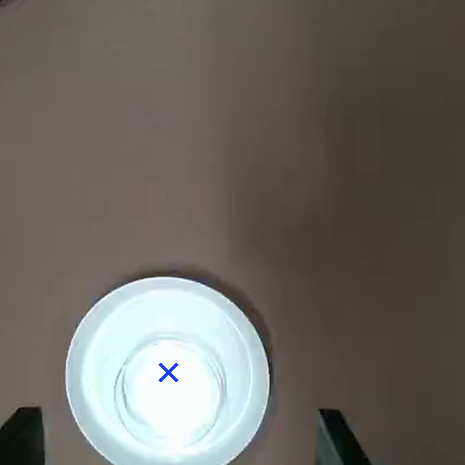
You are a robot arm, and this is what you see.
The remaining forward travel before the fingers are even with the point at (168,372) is 0.27 meters.
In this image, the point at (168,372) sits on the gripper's left.
